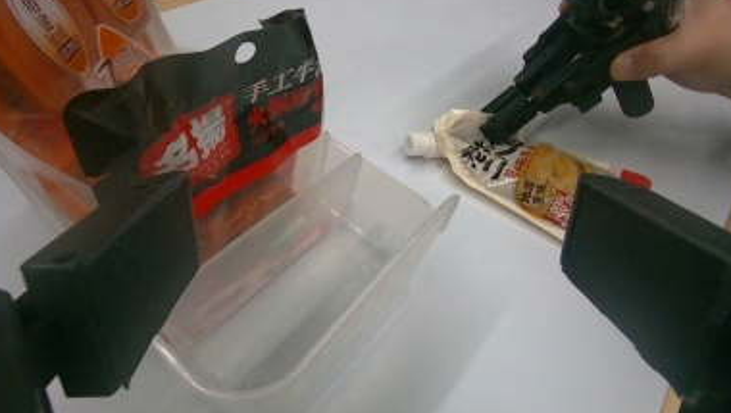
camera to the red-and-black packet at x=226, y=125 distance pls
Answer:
That's 6.0 inches.
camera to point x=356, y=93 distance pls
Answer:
That's 14.4 inches.
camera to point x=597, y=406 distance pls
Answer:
That's 8.7 inches.
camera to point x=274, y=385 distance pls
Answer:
That's 4.7 inches.
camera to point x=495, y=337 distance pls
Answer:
That's 9.3 inches.
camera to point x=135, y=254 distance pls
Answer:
That's 2.8 inches.
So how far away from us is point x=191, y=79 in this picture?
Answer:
Around 4.9 inches.
